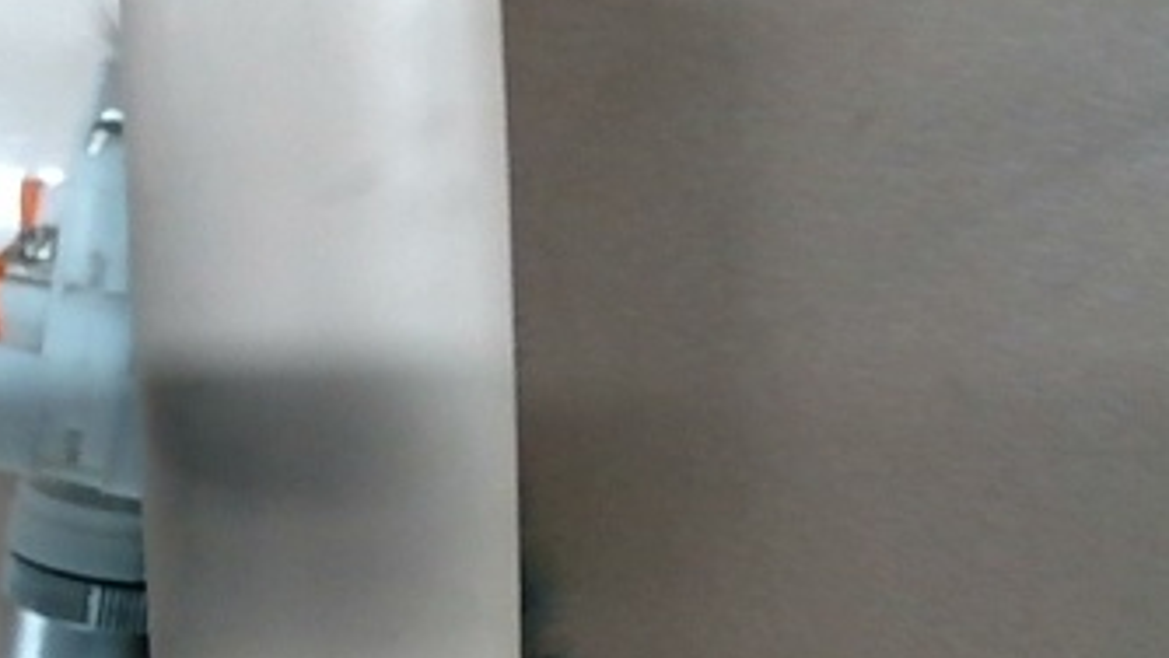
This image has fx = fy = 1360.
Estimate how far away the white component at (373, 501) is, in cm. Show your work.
True span ≈ 3.8 cm
Opposite edges: (150, 511), (517, 496)
Span in pixels = √((517 - 150)² + (511 - 496)²) = 367 px
Distance from the camera = focal length × true span / span in pixels = 1360 × 3.8 / 367 = 14.1 cm
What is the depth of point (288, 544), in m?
0.135
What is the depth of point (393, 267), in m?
0.133
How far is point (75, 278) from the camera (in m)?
0.170
